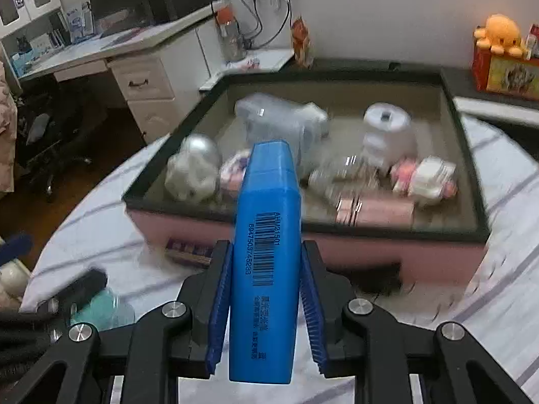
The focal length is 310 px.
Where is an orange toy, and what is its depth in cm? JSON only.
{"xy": [503, 31], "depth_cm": 74.4}
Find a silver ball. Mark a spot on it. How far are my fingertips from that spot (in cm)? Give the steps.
Where the fingertips would meet: at (266, 259), depth ≈ 12.9 cm
Silver ball: at (202, 146), depth ≈ 30.0 cm
Ahead = object depth - fingertip depth = 30.0 - 12.9 = 17.1 cm
Right of the fingertips ≈ -6.1 cm
Down from the fingertips ≈ -6.2 cm
Straight-line distance = √(ahead² + right² + down²) = √(17.1² + (-6.1)² + (-6.2)²) = 19.2 cm
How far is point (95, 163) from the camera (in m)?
1.866
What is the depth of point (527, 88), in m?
0.804
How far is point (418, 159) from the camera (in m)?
0.288
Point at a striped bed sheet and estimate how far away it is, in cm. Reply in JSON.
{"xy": [524, 256], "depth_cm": 17.8}
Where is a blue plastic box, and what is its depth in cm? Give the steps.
Position in the image: (267, 231)
Opposite edges: (232, 260), (300, 262)
Size in pixels = √((300 - 232)² + (262 - 260)²) = 68 px
True size ≈ 2.4 cm
Distance = focal length · true size / size in pixels = 310 · 2.4 / 68 = 10.9 cm
